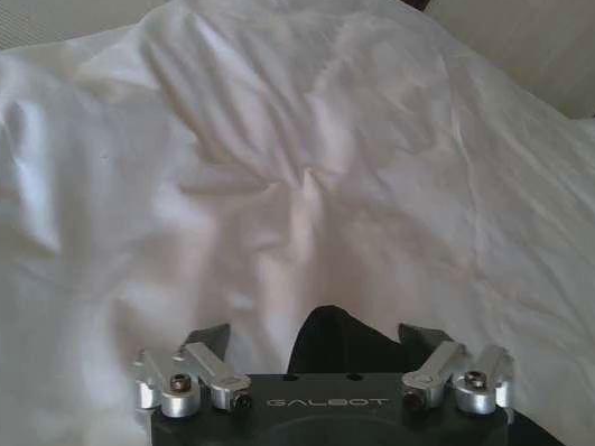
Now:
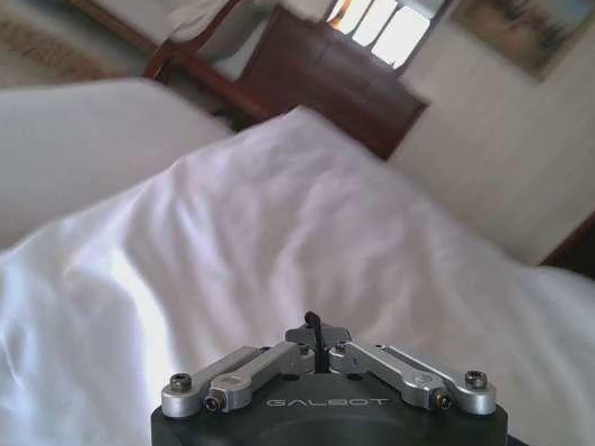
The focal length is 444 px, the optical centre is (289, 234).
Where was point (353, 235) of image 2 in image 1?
[395, 69]
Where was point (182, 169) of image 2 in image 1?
[193, 1]
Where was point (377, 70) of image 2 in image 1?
out of view
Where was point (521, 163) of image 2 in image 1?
[571, 8]
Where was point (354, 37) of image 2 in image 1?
out of view
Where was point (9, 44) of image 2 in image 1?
out of view
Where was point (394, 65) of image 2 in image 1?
out of view
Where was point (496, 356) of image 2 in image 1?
[563, 188]
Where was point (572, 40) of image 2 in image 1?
out of view
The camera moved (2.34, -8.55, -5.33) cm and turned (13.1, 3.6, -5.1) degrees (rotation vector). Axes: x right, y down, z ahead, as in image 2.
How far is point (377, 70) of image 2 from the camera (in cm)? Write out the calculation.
Same point in image 1: out of view, so can't triangulate
Estimated depth ~ 282.3 cm
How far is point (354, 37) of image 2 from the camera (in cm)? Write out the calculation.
Same point in image 1: out of view, so can't triangulate
Estimated depth ~ 316.3 cm
